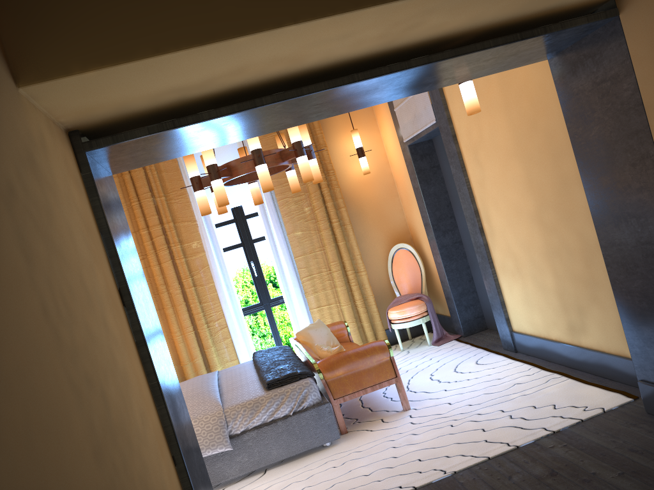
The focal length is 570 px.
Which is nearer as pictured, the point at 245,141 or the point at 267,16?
the point at 267,16

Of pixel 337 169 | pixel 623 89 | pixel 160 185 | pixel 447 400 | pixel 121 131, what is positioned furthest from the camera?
pixel 337 169

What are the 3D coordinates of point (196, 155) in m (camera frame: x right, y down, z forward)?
(-1.53, -1.18, 6.63)

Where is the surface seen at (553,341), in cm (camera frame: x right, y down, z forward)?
(178, 66, 446)

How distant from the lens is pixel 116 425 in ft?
5.11

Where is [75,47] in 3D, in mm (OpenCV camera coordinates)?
(-735, -613, 1657)

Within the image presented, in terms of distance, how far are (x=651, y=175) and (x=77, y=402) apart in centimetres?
268

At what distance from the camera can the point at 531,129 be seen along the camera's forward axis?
12.9 feet

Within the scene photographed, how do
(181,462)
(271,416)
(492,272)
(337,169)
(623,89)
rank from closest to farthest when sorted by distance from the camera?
(181,462) → (623,89) → (271,416) → (492,272) → (337,169)

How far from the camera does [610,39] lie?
272 centimetres

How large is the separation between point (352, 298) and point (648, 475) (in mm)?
4145

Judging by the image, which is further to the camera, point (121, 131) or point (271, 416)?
point (271, 416)

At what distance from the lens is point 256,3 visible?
1758mm

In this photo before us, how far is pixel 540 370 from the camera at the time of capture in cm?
444

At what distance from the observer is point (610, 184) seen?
3.02 metres

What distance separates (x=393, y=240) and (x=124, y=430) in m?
5.45

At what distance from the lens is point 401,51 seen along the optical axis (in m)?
2.46

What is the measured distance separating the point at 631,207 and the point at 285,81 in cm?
189

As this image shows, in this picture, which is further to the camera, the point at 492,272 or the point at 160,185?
the point at 160,185

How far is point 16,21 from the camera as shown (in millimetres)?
1628

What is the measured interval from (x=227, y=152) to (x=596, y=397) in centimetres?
473

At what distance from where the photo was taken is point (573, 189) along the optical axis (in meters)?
3.68

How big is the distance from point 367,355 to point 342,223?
2518 mm
